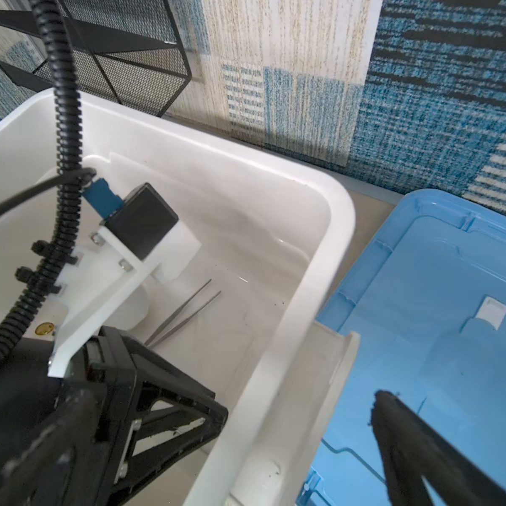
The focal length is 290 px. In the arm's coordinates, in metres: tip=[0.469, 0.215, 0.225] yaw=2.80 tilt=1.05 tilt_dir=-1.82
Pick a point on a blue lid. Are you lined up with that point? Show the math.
Blue lid: at (498, 322)
Spot straight below the gripper: (246, 422)
Error right in the image ≈ 0.224 m
Error up in the image ≈ 0.082 m
Image right, in the arm's axes = (cos(yaw), sin(yaw)) = (cos(2.80), sin(2.80)) = (-0.942, 0.335)
Image up, in the arm's axes = (-sin(yaw), cos(yaw)) = (-0.335, -0.942)
Move = error right × image right + error up × image up = 0.224 × (-0.942, 0.335) + 0.082 × (-0.335, -0.942) = (-0.238, -0.002) m
Target = tip + move = (0.469, 0.215) + (-0.238, -0.002) = (0.231, 0.213) m
Distance to move = √((-0.238)² + (-0.002)²) = 0.238 m
Lined up (within 0.02 m)? 0.238 ≥ 0.02, so no
